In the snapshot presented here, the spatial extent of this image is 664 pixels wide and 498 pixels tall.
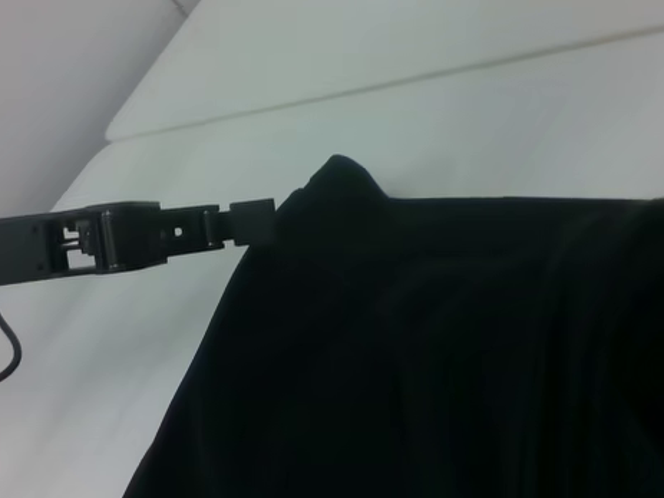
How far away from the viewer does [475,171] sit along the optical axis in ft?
1.34

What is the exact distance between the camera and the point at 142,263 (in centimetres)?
34.7

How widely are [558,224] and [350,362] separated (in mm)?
98

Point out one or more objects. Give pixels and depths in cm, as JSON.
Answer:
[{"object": "shirt", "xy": [455, 405], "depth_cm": 30.3}]

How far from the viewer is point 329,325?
1.233 feet

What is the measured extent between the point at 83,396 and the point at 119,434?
6.2 centimetres

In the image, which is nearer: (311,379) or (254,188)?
(311,379)

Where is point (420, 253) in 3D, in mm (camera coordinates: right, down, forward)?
(39, 2, 378)

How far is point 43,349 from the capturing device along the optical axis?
1.911 ft

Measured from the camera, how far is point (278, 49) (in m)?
0.67

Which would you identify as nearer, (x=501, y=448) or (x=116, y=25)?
(x=501, y=448)

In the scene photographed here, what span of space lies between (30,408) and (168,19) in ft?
1.59

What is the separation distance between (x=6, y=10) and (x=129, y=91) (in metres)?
0.14

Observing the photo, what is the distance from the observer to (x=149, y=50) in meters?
0.88

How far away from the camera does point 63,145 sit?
32.68 inches

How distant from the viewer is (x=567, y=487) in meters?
0.25

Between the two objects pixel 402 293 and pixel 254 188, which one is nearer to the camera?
pixel 402 293

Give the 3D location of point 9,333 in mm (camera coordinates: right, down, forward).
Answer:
(-237, 62, 635)
